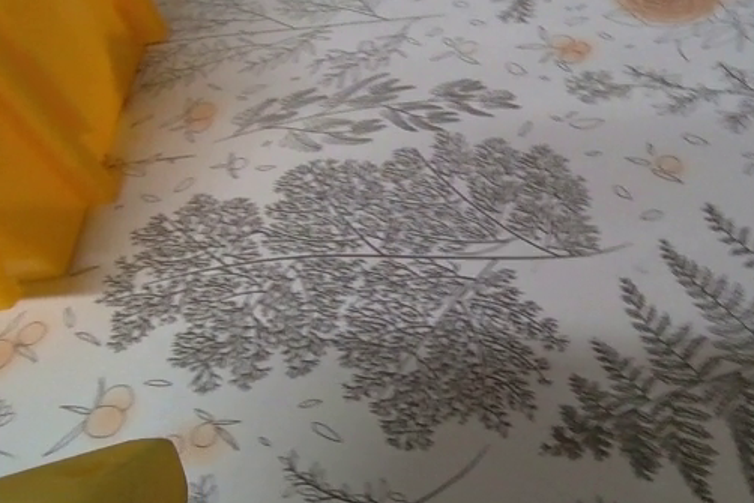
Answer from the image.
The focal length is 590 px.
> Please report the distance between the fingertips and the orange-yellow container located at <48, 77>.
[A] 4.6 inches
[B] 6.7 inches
B
